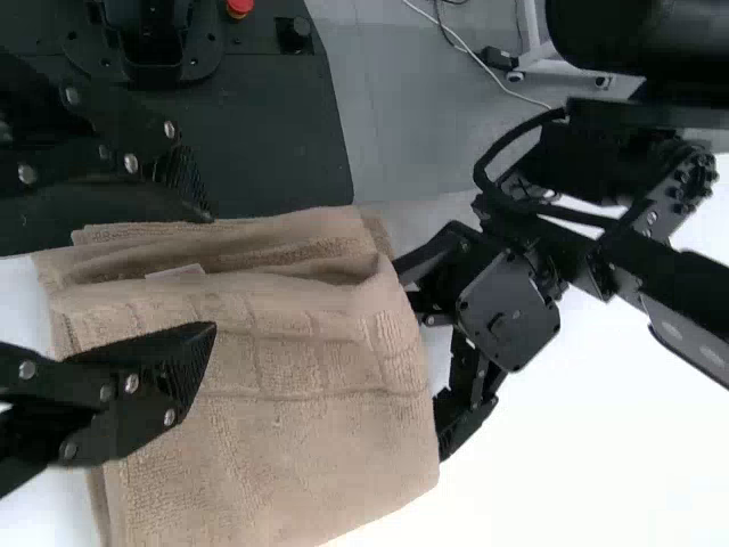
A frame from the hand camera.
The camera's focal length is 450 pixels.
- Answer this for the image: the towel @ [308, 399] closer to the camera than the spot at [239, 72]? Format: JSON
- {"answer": true}
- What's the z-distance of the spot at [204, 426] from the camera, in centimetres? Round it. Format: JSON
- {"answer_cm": 25}
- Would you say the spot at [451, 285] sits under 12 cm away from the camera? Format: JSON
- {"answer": false}
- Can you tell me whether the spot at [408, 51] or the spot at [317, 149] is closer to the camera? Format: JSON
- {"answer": "spot at [317, 149]"}
